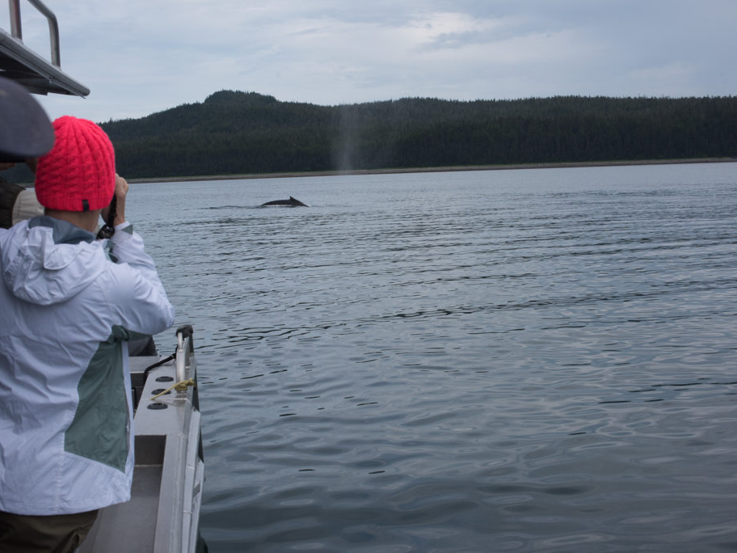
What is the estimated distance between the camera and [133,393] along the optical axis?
582 cm

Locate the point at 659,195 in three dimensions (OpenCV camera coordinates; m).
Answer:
(19.86, -5.55, 53.69)

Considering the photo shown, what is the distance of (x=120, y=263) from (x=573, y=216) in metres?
36.1

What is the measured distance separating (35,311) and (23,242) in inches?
9.7

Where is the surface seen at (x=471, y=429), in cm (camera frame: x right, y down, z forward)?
(106, 157, 804)

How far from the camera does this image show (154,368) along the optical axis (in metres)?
5.91

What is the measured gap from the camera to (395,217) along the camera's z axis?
1656 inches

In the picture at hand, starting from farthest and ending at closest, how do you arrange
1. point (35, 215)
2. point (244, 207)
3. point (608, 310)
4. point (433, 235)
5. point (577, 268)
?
point (244, 207)
point (433, 235)
point (577, 268)
point (608, 310)
point (35, 215)

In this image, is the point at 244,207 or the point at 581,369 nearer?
the point at 581,369

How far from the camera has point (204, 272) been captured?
858 inches

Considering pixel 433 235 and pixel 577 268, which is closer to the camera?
pixel 577 268

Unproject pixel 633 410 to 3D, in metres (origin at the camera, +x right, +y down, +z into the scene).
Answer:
(2.82, 1.42, 8.35)

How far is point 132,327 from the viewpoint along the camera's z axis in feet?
9.17

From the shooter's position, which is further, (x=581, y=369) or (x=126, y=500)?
(x=581, y=369)

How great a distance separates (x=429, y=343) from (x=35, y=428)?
9.32 metres

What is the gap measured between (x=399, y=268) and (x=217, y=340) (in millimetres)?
8631

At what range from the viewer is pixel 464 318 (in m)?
13.5

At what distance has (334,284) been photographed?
18.2m

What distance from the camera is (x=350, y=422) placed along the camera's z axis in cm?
844

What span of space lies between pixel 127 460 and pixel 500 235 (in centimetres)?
2656

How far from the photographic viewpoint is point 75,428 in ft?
8.90

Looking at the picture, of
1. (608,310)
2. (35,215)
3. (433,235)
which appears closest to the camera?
(35,215)

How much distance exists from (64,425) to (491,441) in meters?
5.57
